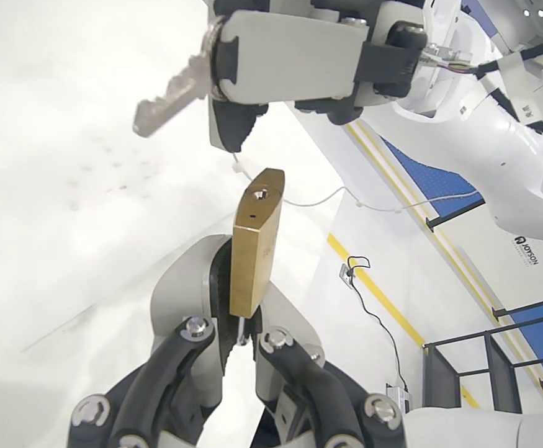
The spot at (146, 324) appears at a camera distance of 0.236 m.
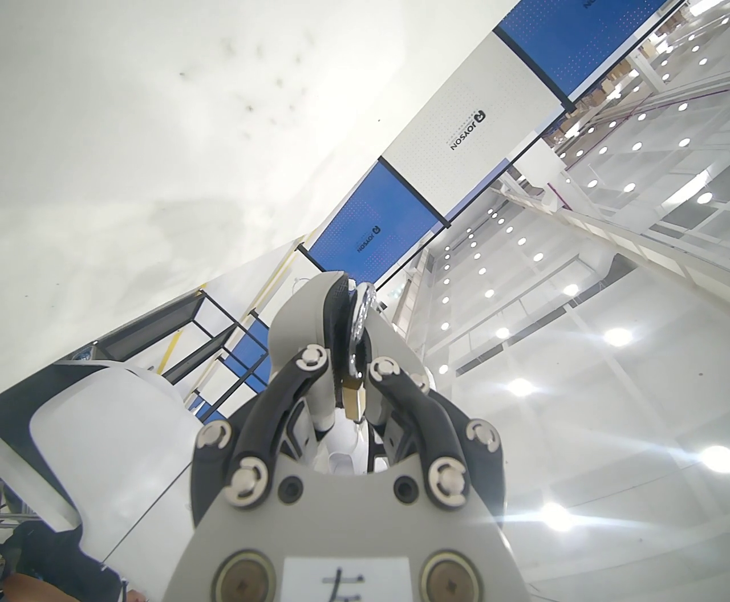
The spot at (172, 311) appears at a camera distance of 2.026 m.
